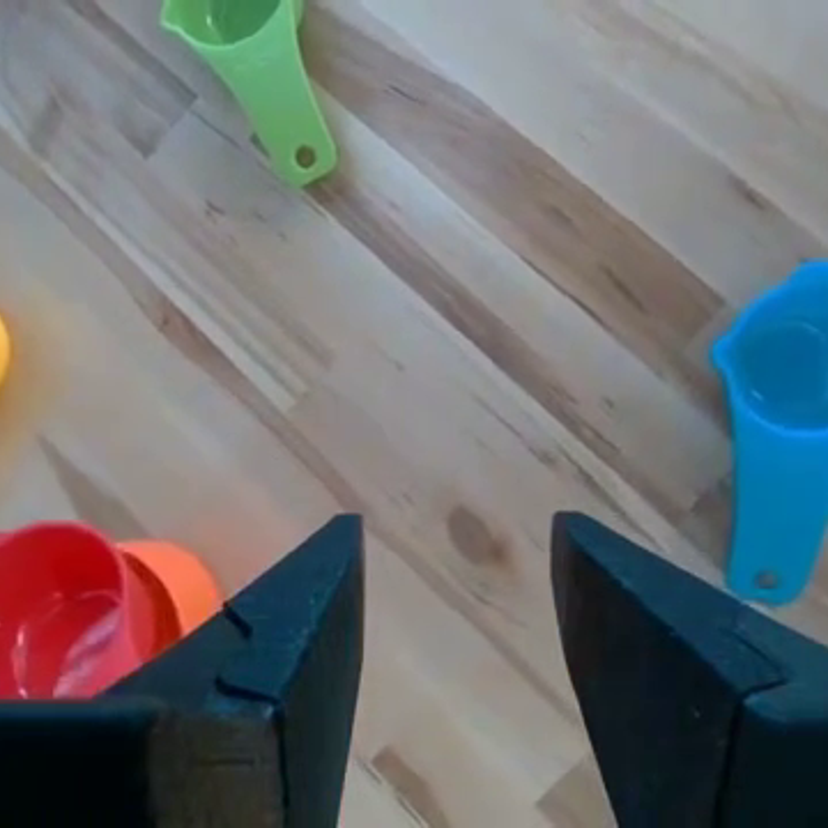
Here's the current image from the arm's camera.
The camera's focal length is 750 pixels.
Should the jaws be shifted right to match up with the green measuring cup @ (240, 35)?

No

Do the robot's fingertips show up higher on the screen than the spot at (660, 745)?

Yes

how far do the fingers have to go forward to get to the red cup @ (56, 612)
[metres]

0.18 m

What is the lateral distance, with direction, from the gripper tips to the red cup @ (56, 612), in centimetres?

Left by 16 cm

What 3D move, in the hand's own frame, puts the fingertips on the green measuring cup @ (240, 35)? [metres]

Left by 0.09 m, up by 0.11 m, forward by 0.33 m

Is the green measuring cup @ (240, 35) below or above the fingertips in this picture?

Above

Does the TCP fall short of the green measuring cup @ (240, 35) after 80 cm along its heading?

No

